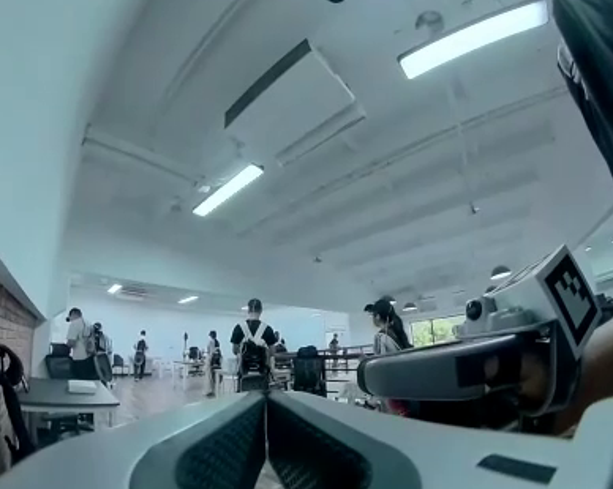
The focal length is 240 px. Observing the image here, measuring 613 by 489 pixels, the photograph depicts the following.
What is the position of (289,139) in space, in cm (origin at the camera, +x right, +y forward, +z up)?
(-12.2, 200.1, 90.0)

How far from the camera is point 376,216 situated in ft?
14.852

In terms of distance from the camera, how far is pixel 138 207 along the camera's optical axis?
2955mm

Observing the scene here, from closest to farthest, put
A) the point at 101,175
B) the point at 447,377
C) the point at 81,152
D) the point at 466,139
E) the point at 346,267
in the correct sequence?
the point at 447,377 < the point at 81,152 < the point at 101,175 < the point at 466,139 < the point at 346,267

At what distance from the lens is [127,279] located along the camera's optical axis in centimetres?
267.4

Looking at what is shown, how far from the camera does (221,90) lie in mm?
1839

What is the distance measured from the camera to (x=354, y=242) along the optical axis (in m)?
5.242

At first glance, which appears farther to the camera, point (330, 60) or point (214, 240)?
point (214, 240)

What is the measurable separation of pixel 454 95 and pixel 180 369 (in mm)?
6759

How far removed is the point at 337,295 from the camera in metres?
5.870

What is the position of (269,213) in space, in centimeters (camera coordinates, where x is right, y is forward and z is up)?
(-58.1, 379.5, 49.9)

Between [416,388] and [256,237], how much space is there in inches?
183.40

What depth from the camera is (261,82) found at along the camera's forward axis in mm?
1615

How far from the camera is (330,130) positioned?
1972 millimetres

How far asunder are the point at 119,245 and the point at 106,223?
1.199 feet

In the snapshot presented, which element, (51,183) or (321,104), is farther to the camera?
(321,104)

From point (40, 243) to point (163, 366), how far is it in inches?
199.64

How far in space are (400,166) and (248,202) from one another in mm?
2311

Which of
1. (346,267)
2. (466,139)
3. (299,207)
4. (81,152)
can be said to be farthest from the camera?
(346,267)

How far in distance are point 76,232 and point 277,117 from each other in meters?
2.875

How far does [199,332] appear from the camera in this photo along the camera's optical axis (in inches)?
199.11

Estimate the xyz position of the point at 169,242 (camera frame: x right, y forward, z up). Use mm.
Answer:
(-2077, 3304, 79)

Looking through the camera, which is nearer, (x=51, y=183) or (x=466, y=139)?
(x=51, y=183)
